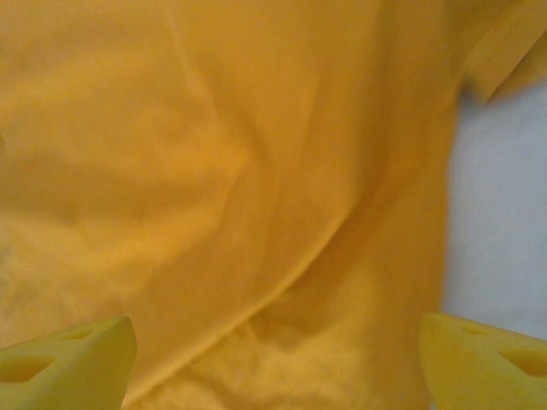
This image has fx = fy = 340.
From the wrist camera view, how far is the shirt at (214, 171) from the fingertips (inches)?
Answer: The distance from the fingertips to the shirt at (214, 171) is 6 inches.
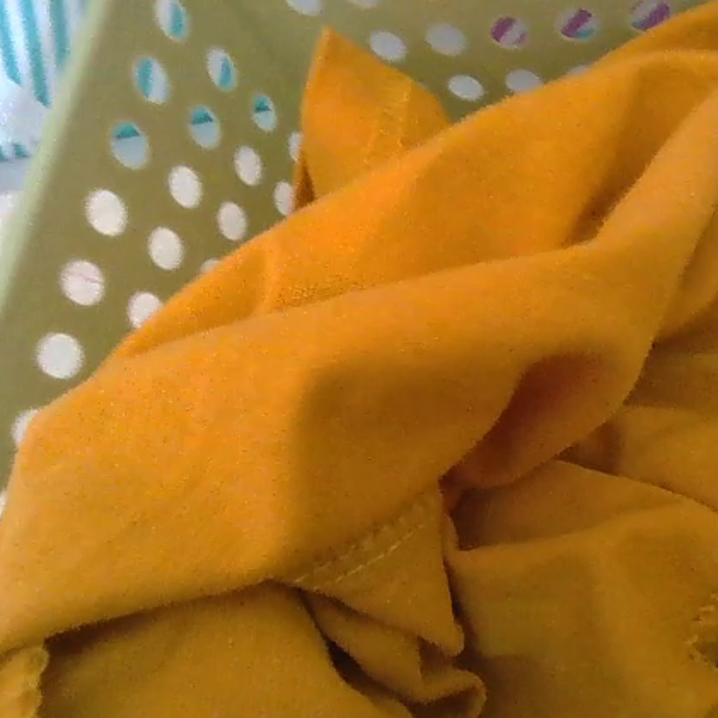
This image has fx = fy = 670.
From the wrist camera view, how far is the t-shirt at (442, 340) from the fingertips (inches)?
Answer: The distance from the fingertips to the t-shirt at (442, 340) is 2 inches.
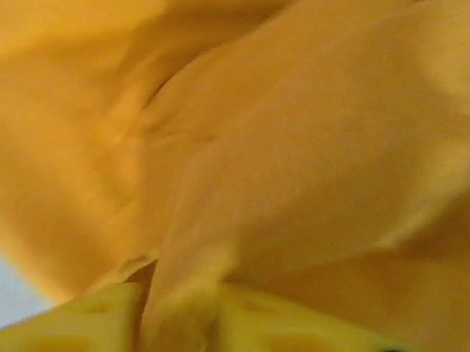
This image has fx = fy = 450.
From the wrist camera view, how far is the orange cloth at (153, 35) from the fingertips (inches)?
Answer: The distance from the fingertips to the orange cloth at (153, 35) is 5 inches.
